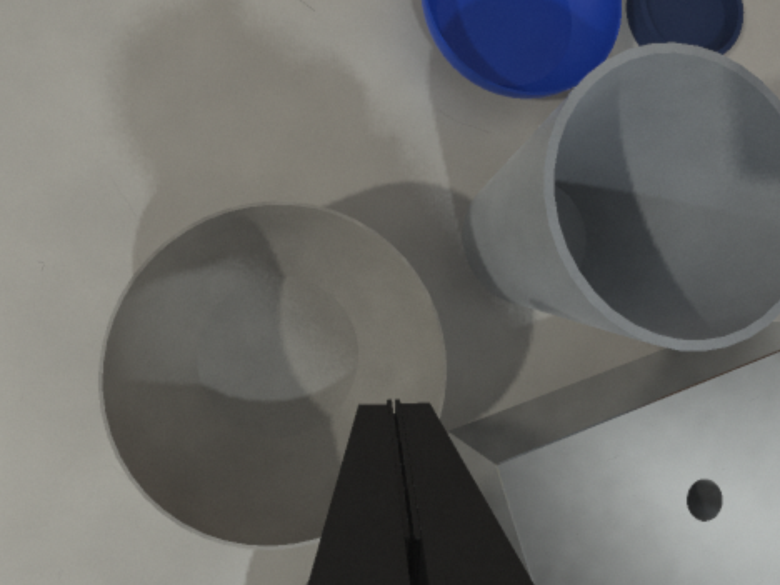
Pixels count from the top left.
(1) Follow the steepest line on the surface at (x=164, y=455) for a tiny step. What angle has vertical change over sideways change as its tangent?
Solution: 73 degrees
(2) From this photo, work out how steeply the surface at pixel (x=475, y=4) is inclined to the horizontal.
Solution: 0 degrees
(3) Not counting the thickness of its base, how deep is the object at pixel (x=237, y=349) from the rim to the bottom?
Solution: 4.8 cm
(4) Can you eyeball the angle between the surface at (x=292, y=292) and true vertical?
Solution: 90 degrees
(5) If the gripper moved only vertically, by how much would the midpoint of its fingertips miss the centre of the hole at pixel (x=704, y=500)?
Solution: 13.9 cm
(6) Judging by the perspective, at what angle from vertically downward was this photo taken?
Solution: 14 degrees
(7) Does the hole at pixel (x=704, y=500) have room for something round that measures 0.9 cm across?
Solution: yes
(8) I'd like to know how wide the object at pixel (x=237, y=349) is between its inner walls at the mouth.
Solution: 10.6 cm
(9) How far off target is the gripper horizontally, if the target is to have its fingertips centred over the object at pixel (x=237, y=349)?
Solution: 2.4 cm
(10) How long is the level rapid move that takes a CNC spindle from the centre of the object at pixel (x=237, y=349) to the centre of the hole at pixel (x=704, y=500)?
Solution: 16.3 cm
